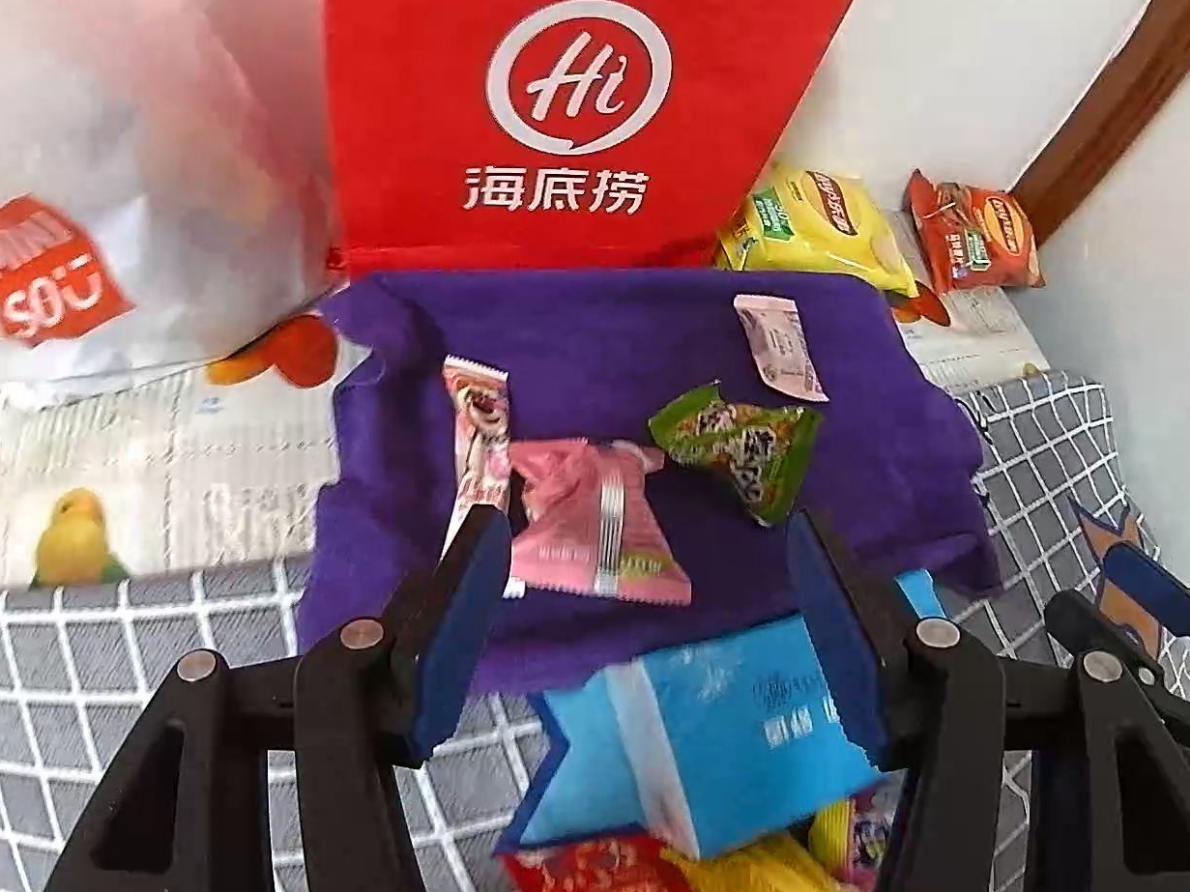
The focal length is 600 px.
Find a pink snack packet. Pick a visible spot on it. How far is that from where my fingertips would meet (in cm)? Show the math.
Where the fingertips would meet: at (645, 520), depth ≈ 13.1 cm
Pink snack packet: at (592, 533), depth ≈ 23.4 cm
Ahead = object depth - fingertip depth = 23.4 - 13.1 = 10.3 cm
Right of the fingertips ≈ -2.2 cm
Down from the fingertips ≈ 3.4 cm
Distance = sqrt(ahead^2 + right^2 + down^2) = sqrt(10.3^2 + (-2.2)^2 + 3.4^2) = 11.1 cm
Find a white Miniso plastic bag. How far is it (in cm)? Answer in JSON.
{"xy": [157, 215], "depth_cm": 17.4}
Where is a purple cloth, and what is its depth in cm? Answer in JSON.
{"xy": [597, 351], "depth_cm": 34.7}
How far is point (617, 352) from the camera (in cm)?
35.0
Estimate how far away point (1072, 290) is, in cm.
57.1
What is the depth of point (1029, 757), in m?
0.258
